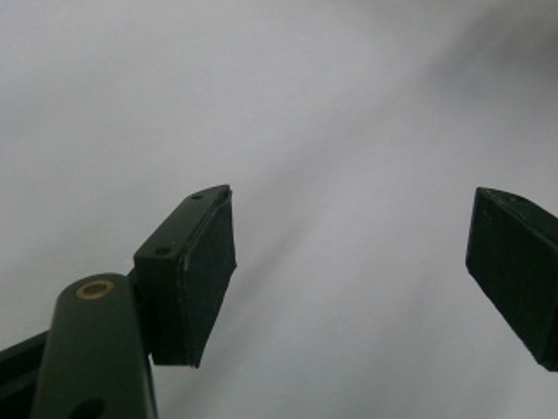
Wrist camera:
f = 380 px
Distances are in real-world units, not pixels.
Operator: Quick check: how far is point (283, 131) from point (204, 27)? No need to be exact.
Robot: 3 in
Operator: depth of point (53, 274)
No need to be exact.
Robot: 6 in
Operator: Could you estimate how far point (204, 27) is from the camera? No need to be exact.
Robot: 8 in
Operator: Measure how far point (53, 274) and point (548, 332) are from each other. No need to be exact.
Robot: 6 in
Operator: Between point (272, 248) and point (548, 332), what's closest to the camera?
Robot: point (548, 332)
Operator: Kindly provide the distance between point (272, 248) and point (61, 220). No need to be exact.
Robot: 3 in
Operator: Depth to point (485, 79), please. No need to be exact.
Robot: 9 in
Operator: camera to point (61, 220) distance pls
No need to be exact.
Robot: 6 in
